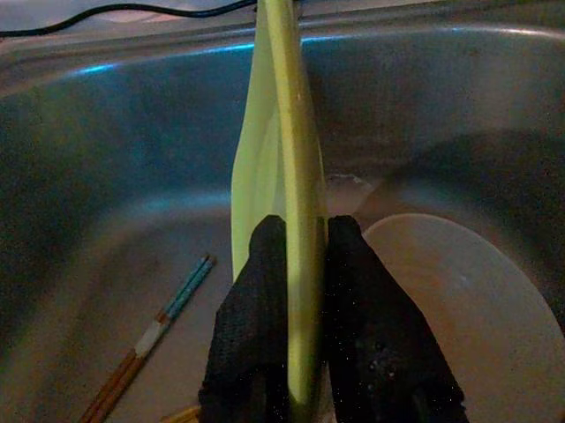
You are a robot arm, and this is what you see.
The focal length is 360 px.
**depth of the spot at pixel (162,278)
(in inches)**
13.5 in.

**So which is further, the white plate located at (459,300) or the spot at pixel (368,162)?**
The spot at pixel (368,162).

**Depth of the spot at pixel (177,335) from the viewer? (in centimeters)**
30.0 cm.

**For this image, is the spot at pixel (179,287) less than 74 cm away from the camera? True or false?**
True.

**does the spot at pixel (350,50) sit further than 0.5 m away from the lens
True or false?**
False.

